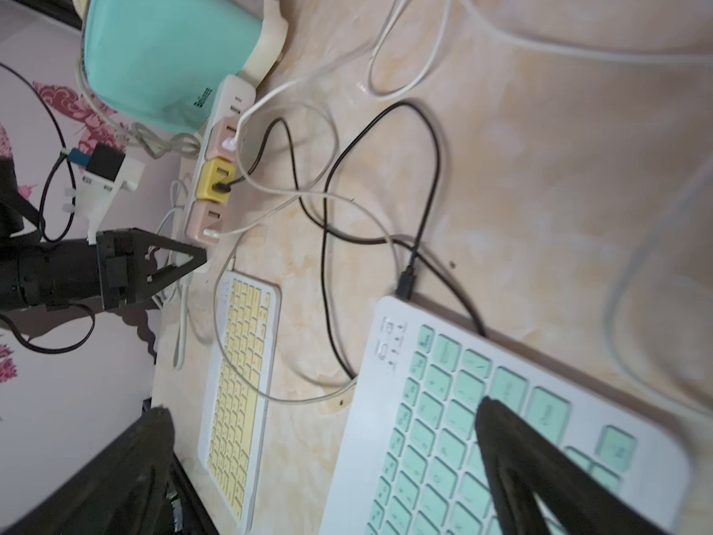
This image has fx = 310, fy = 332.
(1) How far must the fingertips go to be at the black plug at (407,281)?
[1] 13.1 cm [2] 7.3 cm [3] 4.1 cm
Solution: [1] 13.1 cm
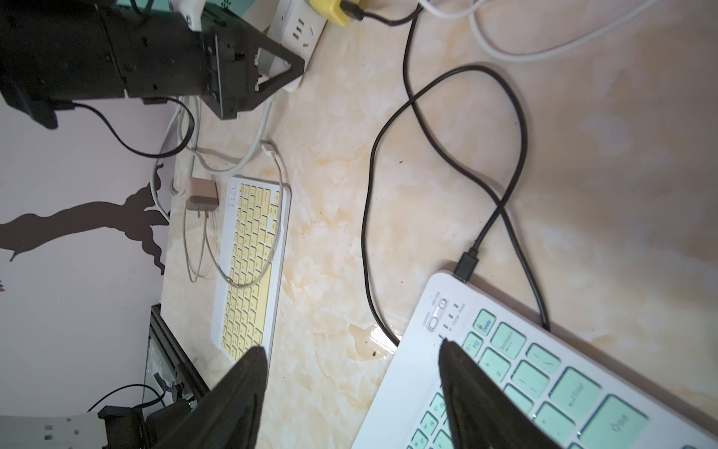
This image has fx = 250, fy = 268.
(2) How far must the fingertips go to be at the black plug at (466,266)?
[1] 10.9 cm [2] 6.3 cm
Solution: [1] 10.9 cm
